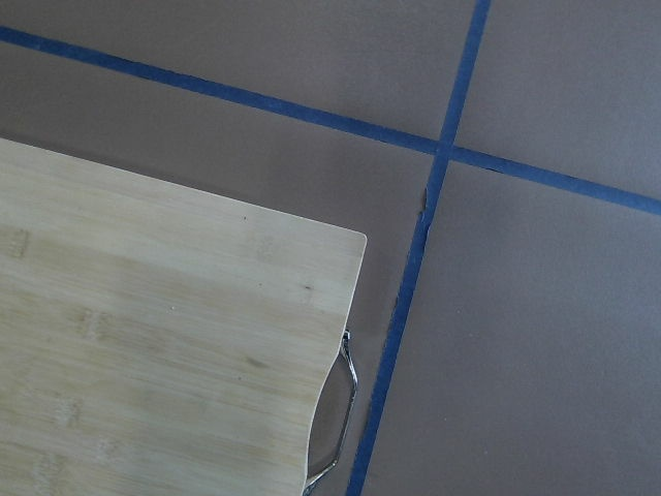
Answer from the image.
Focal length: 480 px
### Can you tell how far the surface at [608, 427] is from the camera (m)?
It's 0.325 meters away.

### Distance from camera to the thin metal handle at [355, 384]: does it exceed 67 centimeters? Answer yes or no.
No

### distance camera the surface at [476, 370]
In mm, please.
The camera is 325 millimeters from the surface at [476, 370].

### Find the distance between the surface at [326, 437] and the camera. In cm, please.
About 32.0 centimeters.

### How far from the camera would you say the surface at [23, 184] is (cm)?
The surface at [23, 184] sits about 31.8 centimeters away.

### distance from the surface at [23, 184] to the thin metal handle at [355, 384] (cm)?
About 26.0 centimeters, straight-line.

